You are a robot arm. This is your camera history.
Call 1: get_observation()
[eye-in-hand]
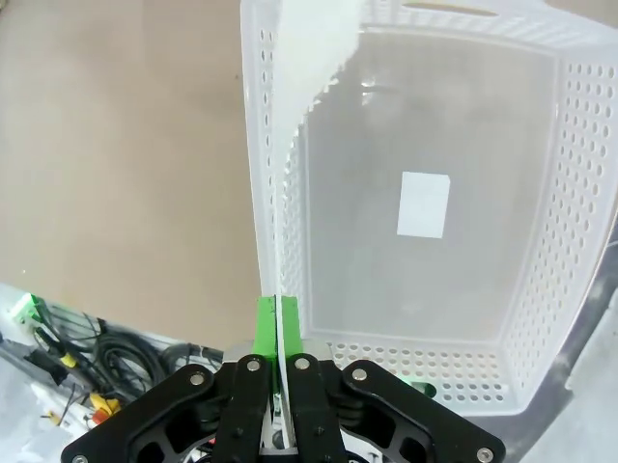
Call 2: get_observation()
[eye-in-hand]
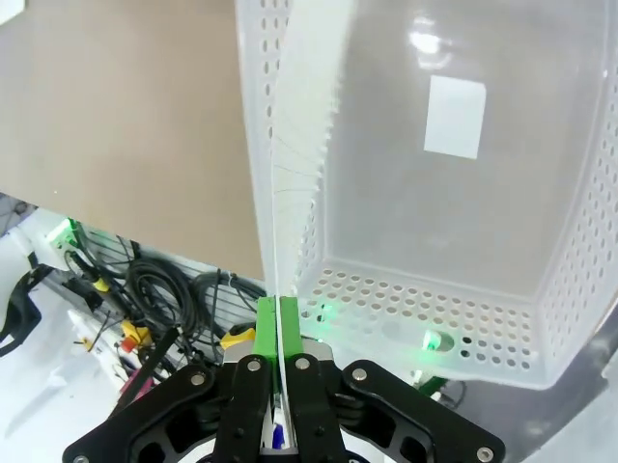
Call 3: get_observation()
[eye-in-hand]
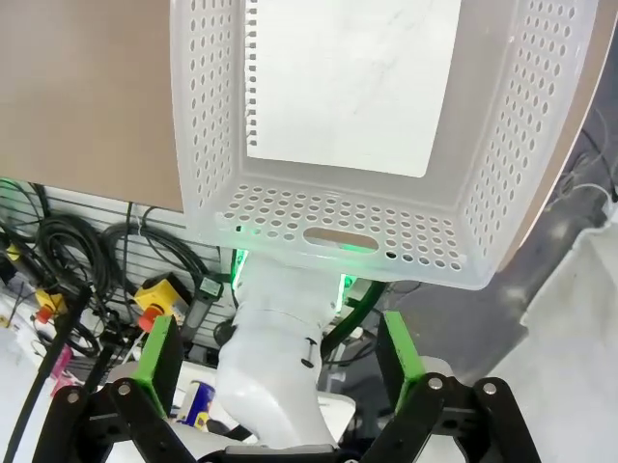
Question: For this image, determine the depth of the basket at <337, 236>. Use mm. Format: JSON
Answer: {"value_mm": 251}

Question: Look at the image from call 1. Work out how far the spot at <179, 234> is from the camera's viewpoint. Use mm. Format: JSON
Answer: {"value_mm": 307}

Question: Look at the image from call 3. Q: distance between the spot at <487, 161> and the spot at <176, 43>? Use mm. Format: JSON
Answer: {"value_mm": 217}

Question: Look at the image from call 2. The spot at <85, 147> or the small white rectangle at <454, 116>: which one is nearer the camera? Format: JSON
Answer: {"value": "small white rectangle at <454, 116>"}

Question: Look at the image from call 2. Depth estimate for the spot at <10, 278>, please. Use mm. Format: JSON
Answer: {"value_mm": 591}

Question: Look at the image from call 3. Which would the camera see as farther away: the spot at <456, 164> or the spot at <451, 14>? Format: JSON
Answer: {"value": "spot at <456, 164>"}

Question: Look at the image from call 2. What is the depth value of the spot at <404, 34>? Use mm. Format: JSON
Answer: {"value_mm": 181}

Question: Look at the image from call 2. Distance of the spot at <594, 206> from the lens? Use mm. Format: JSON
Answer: {"value_mm": 164}

